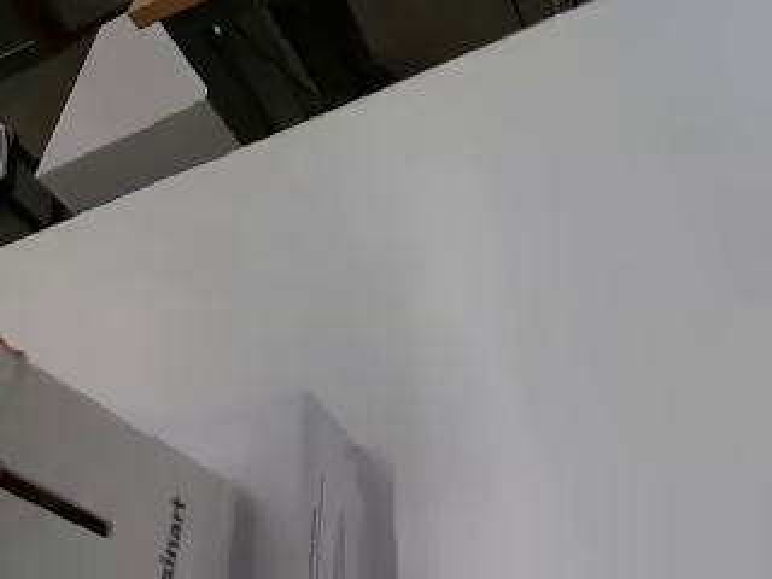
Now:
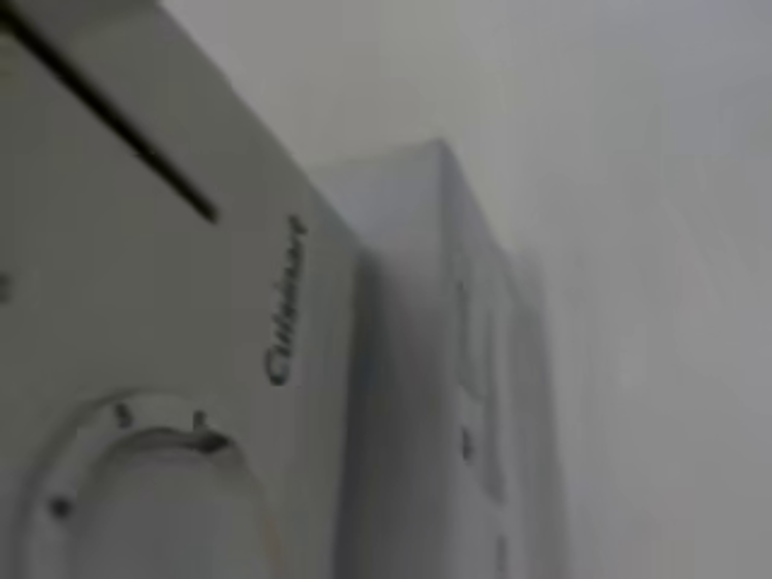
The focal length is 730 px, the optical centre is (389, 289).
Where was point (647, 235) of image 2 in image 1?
[473, 437]
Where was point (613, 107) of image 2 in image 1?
[446, 326]
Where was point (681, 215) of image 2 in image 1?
[495, 419]
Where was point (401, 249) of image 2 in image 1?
[274, 494]
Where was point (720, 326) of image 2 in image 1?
[523, 514]
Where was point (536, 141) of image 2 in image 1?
[393, 356]
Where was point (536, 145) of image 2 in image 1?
[393, 361]
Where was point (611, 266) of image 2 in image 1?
[449, 466]
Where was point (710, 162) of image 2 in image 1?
[514, 373]
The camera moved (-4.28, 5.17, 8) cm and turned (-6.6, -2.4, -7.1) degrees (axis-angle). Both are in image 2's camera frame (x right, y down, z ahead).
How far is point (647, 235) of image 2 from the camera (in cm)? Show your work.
Same point in image 1: (473, 437)
Lens distortion: small
Corrected for the turn = (473, 437) rotated by (6.6, 2.4, 7.1) degrees = (489, 363)
Disparity in x = 489 - 647 = -158 px
Pixels from centre = 489 - 389 = 100 px
Depth = (focal length * move right - pixels from centre * move ahead) / disparity = (730 * (-4.28) - 100 * 8) / (-158) = (-3124.4 - 800) / (-158) = -3924.4 / (-158) = 24.8 cm
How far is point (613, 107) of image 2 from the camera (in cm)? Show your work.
Same point in image 1: (446, 326)
Lens distortion: small
Corrected for the turn = (446, 326) rotated by (6.6, 2.4, 7.1) degrees = (477, 251)
Disparity in y = 251 - 107 = 144 px
Pixels from centre = 251 - 289 = -38 px
Depth = (focal length * move down - pixels from centre * move ahead) / disparity = (730 * 5.17 - (-38) * 8) / 144 = (3774.1 - (-304)) / 144 = 4078.1 / 144 = 28.3 cm
